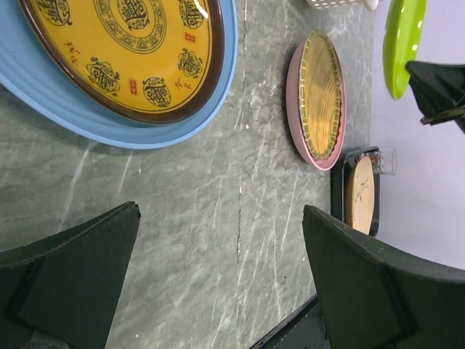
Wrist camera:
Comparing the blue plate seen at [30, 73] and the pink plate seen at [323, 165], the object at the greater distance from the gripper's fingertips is the pink plate.
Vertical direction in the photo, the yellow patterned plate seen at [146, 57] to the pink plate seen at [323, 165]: down.
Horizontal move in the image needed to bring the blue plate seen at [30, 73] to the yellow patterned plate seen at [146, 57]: right.
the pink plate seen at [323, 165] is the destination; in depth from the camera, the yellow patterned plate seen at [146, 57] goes farther
